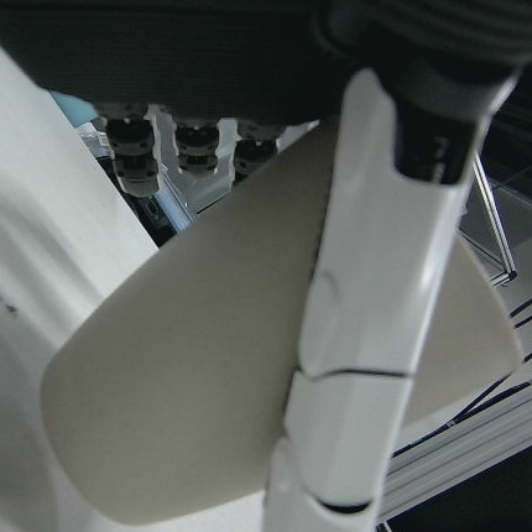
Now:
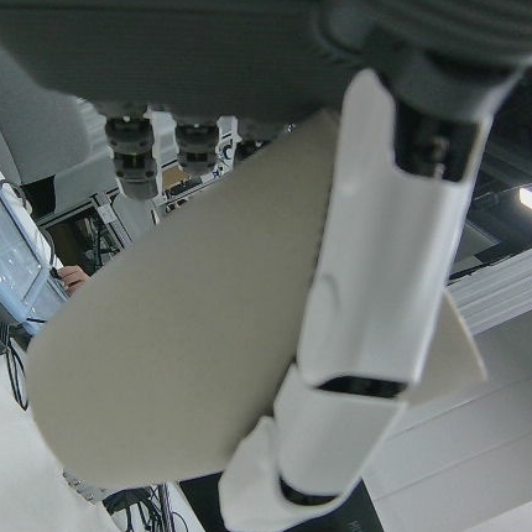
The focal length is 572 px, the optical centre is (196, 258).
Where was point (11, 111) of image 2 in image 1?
hidden
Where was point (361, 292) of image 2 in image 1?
moved
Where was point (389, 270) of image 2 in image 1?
moved
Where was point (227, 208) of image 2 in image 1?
moved
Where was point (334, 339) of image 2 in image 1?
moved
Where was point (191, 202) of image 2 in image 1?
moved
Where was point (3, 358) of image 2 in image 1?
hidden
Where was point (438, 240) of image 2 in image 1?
on the gripper
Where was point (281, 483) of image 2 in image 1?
on the gripper
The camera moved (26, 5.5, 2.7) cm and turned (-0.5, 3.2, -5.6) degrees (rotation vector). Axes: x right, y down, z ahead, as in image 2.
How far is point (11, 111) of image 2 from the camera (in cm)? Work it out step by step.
In image 1: hidden, so can't triangulate
Depth by eye ~ 172.6 cm
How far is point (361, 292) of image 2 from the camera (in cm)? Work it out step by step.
In image 1: it moved, so can't triangulate
Depth by eye ~ 8.2 cm
